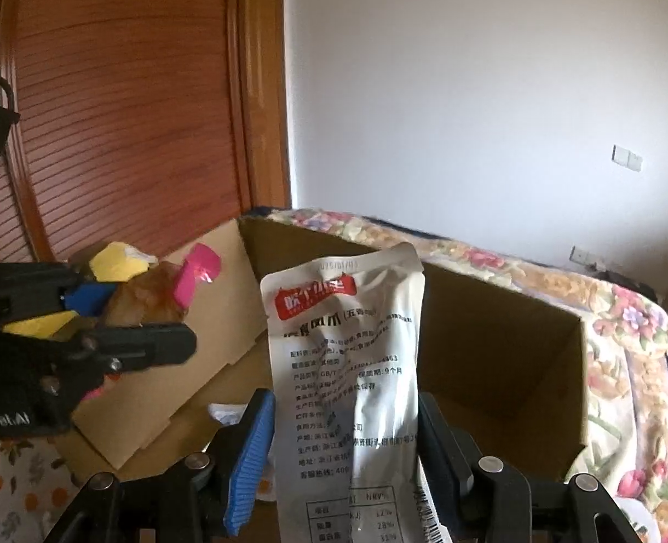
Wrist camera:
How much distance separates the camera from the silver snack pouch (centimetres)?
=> Maybe 9.9 cm.
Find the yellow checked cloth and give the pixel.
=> I can't answer that: there isn't a yellow checked cloth in the photo.
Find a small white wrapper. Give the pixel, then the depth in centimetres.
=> x=226, y=413, 24.3 cm
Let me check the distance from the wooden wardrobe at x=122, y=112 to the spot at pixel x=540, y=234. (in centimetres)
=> 187.0 cm or so.
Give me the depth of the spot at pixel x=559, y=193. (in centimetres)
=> Looks like 141.2 cm.
